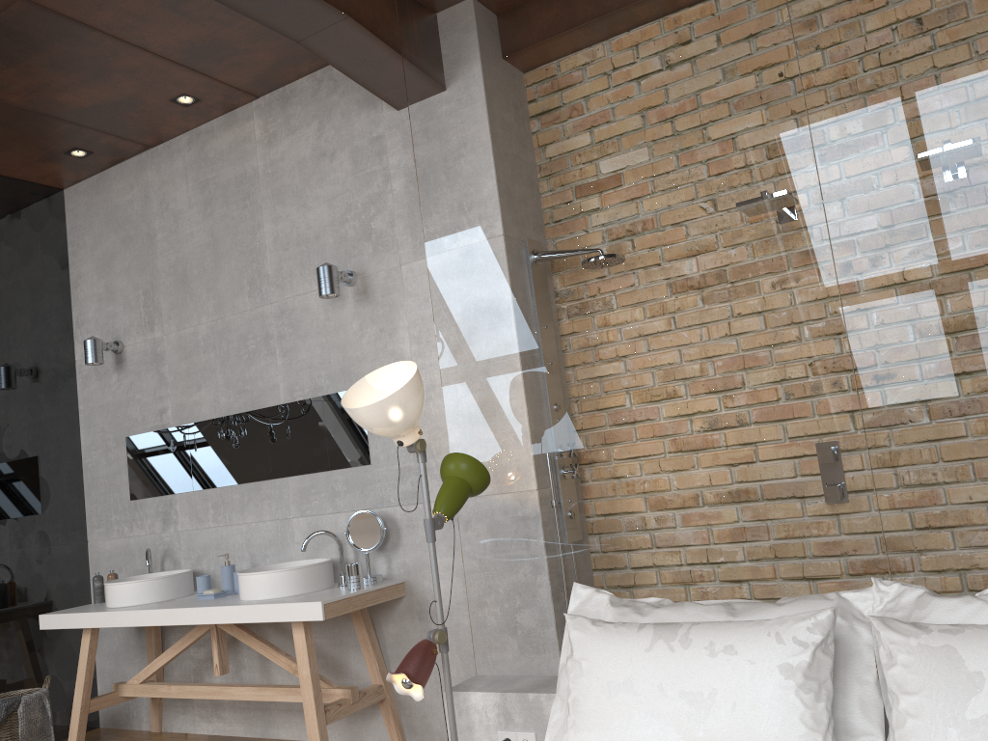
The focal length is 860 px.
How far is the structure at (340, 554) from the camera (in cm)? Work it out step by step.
Opposite edges: (302, 543), (343, 566)
True span ~ 22.3 cm
Span in pixels = sqrt((343 - 302)**2 + (566 - 543)**2) = 47 px
Depth = focal length * true span / span in pixels = 860 * 22.3 / 47 = 408.0 cm
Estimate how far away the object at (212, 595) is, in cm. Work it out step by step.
Opposite edges: (197, 597), (226, 591)
True span ~ 14.6 cm
Span in pixels = sqrt((226 - 197)**2 + (597 - 591)**2) = 30 px
Depth = focal length * true span / span in pixels = 860 * 14.6 / 30 = 418.5 cm
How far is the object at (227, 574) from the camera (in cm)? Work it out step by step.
Opposite edges: (226, 553), (230, 594)
True span ~ 21.3 cm
Span in pixels = sqrt((230 - 226)**2 + (594 - 553)**2) = 41 px
Depth = focal length * true span / span in pixels = 860 * 21.3 / 41 = 446.8 cm
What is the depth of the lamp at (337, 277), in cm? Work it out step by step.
Opposite edges: (317, 279), (356, 279)
True span ~ 19.1 cm
Span in pixels = 356 - 317 = 39 px
Depth = focal length * true span / span in pixels = 860 * 19.1 / 39 = 421.2 cm
